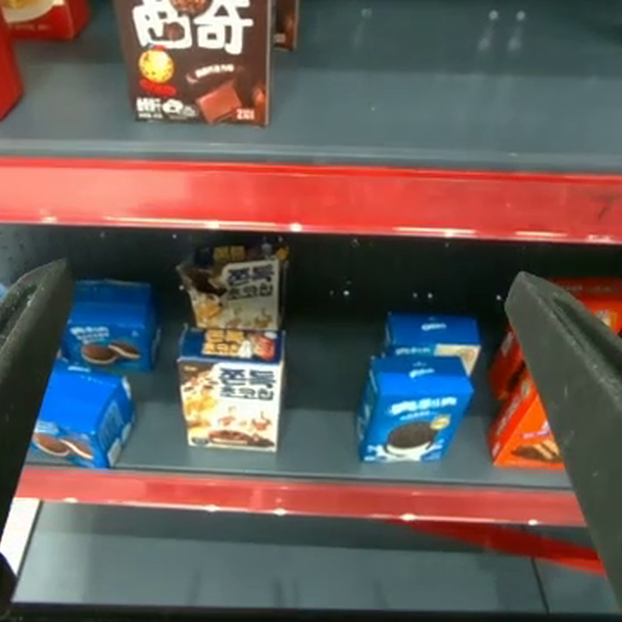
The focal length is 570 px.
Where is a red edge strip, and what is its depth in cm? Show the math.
Location: (173, 196)
Edges: (244, 229), (246, 165)
Size in pixels = √((246 − 244)² + (229 − 165)²) = 64 px
True size ≈ 3.7 cm
Depth = focal length × true size ÷ size in pixels = 570 × 3.7 ÷ 64 = 33.0 cm
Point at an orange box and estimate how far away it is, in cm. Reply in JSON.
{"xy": [603, 294], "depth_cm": 54.9}
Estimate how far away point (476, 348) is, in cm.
55.9
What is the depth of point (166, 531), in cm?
90.1
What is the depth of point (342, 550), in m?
0.882
